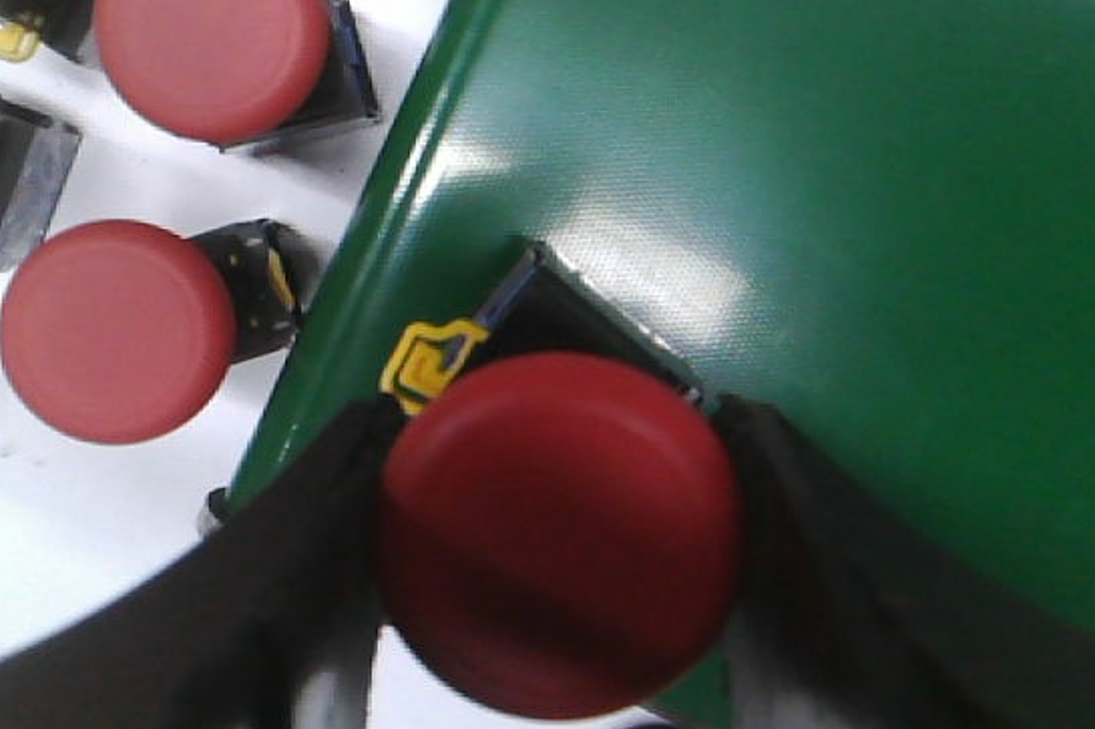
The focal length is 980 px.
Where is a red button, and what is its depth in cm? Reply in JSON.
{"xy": [117, 318], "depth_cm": 16.4}
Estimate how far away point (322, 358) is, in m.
0.171
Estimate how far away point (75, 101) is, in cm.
23.5
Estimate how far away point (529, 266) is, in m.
0.154
